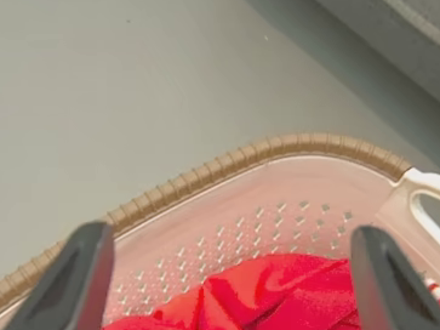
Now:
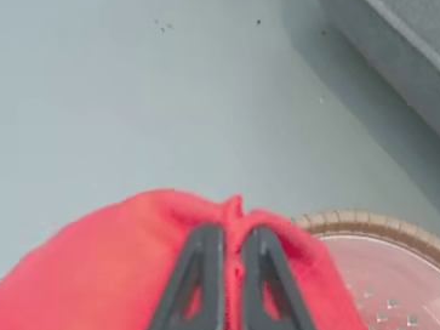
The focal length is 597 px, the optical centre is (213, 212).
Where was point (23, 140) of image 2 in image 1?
out of view
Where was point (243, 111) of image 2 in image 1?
[191, 58]
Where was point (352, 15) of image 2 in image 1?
out of view
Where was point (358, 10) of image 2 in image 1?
out of view
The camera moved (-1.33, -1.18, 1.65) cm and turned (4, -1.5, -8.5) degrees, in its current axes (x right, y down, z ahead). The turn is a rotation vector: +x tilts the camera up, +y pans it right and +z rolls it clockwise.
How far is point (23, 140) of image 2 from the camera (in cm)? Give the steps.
In image 1: out of view, so can't triangulate
Depth by eye ≈ 47.4 cm
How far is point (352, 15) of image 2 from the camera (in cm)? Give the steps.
In image 1: out of view, so can't triangulate
Depth by eye ≈ 45.7 cm
